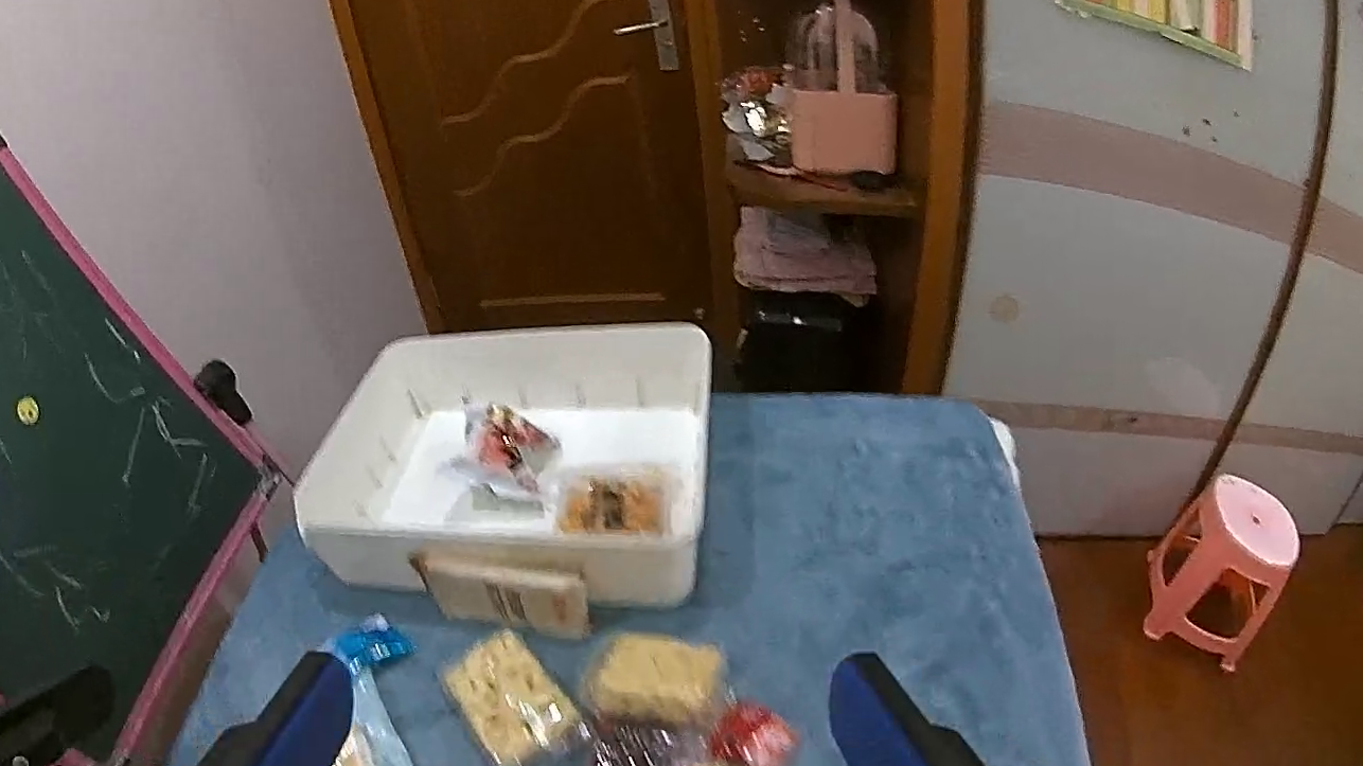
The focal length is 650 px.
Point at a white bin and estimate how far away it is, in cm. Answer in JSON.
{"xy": [377, 538], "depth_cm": 45.2}
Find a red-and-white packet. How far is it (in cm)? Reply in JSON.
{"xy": [510, 443], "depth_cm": 54.0}
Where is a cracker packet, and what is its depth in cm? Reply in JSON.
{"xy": [616, 503], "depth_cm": 49.1}
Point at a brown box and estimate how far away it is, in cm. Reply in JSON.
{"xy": [505, 591], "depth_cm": 44.4}
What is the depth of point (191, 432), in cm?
75.8
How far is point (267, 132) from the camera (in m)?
1.128
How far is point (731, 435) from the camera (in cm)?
57.9
